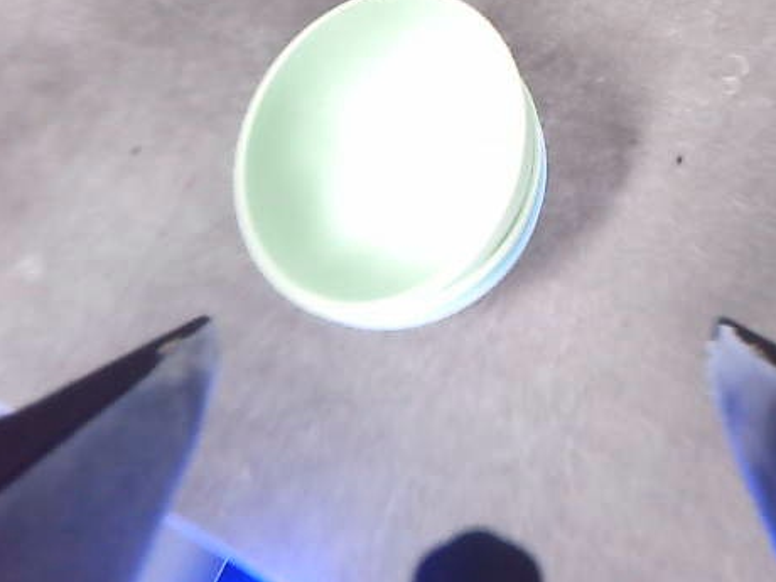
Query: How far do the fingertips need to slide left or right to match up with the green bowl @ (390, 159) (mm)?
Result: 36 millimetres left
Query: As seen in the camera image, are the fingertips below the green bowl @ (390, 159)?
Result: yes
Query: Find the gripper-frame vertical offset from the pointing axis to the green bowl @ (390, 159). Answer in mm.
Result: 47 millimetres down
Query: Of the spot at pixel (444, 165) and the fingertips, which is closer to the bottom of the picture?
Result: the fingertips
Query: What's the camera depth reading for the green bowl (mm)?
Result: about 367 millimetres
